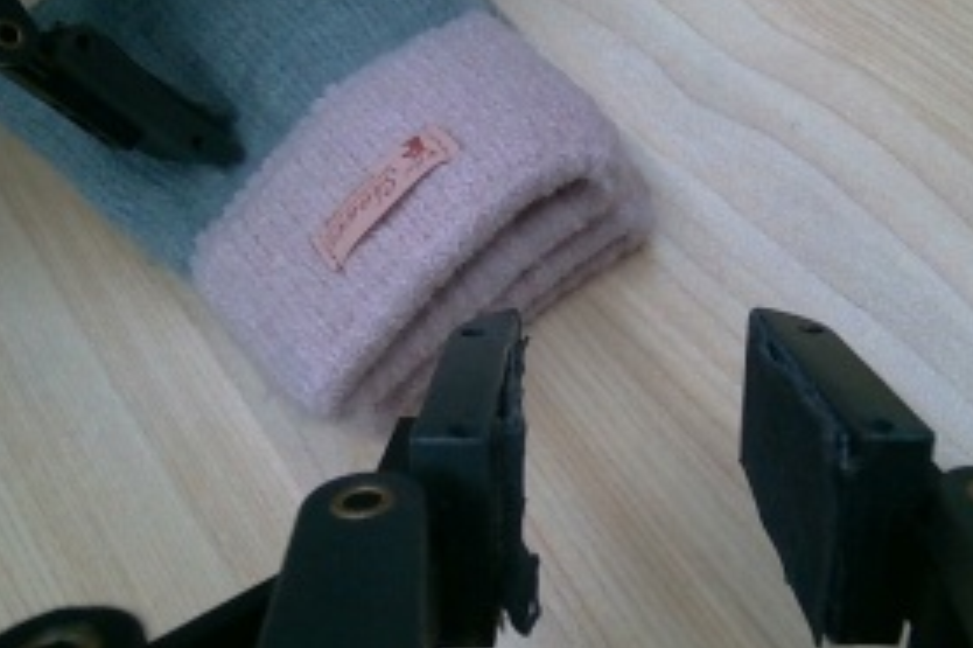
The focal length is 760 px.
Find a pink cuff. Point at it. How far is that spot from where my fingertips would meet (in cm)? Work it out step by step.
Where the fingertips would meet: pixel (629, 362), depth: about 11.2 cm
Pink cuff: pixel (523, 215), depth: about 14.6 cm
Ahead = object depth - fingertip depth = 14.6 - 11.2 = 3.4 cm
Right of the fingertips: about -1.8 cm
Down from the fingertips: about -2.6 cm
Distance = sqrt(ahead^2 + right^2 + down^2) = sqrt(3.4^2 + (-1.8)^2 + (-2.6)^2) = 4.6 cm
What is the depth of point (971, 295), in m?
0.155
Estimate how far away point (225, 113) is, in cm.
17.8
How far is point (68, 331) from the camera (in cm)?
18.0
